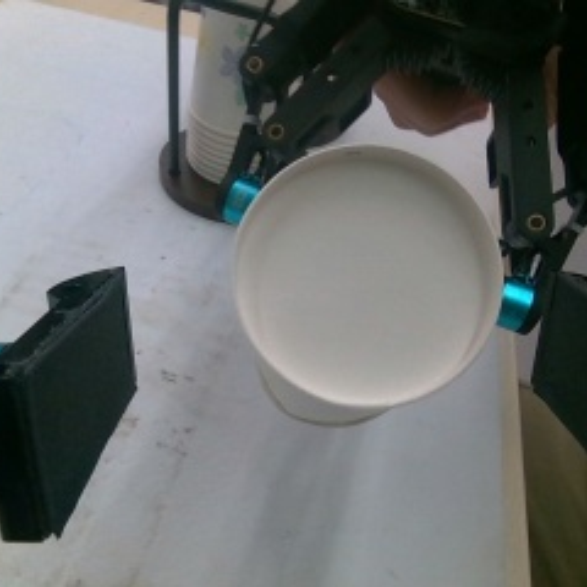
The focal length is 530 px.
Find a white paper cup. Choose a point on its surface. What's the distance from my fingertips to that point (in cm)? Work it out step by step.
Where the fingertips would meet: pixel (331, 328), depth ~ 11.4 cm
White paper cup: pixel (370, 260), depth ~ 13.9 cm
Ahead = object depth - fingertip depth = 13.9 - 11.4 = 2.5 cm
Right of the fingertips ~ 1.2 cm
Down from the fingertips ~ -1.6 cm
Total distance = sqrt(ahead**2 + right**2 + down**2) = sqrt(2.5**2 + 1.2**2 + (-1.6)**2) = 3.2 cm
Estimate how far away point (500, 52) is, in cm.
14.7
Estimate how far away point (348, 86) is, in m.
0.162
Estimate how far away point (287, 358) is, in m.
0.136
